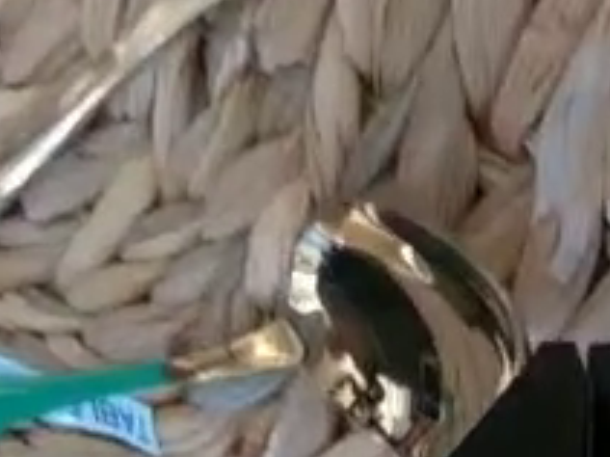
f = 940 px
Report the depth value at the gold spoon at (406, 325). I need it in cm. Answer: 14.5 cm
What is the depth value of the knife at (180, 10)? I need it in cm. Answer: 16.4 cm
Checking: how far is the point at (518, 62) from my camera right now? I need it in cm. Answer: 12.8 cm
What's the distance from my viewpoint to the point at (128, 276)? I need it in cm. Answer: 19.2 cm
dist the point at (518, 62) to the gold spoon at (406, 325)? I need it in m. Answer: 0.044 m
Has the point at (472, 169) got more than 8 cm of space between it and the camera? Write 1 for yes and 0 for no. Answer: 1
